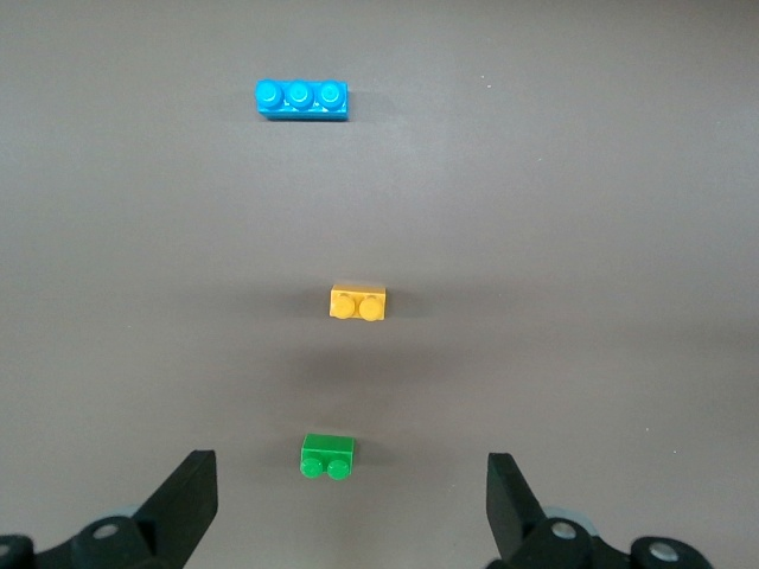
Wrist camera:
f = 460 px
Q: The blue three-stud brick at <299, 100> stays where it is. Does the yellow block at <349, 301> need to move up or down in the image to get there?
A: up
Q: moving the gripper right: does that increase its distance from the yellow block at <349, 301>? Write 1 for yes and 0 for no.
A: 1
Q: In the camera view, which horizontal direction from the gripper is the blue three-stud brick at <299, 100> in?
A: left
